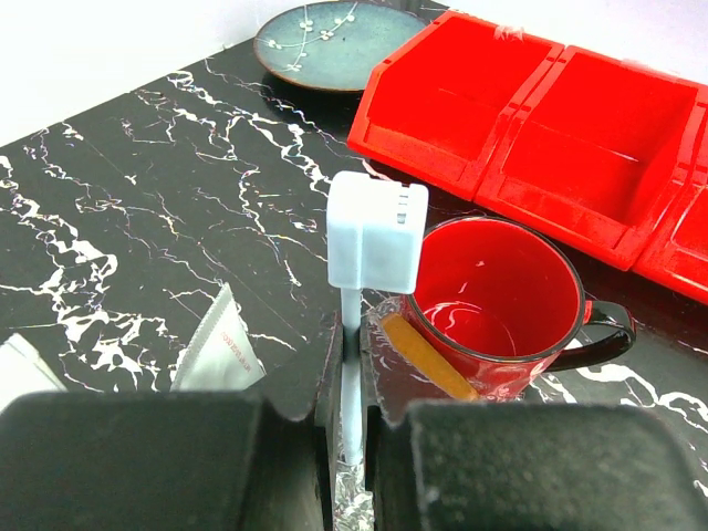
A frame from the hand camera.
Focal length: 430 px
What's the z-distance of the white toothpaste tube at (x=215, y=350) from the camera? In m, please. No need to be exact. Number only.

0.11

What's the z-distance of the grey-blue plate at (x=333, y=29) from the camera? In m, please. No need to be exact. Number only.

0.54

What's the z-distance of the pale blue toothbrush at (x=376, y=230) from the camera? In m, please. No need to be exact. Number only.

0.09

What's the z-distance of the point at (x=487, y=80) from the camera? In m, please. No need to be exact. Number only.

0.44

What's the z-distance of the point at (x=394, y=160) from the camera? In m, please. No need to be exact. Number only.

0.36

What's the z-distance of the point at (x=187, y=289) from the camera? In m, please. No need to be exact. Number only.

0.32

